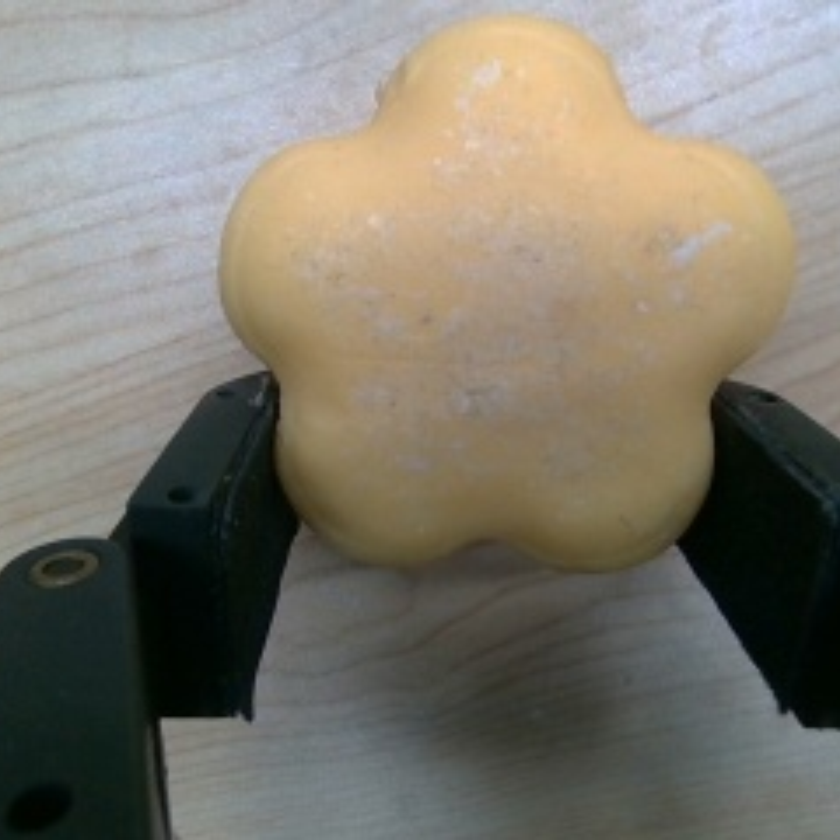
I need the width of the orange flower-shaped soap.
5.7 centimetres.
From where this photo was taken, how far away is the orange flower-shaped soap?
7.5 centimetres.
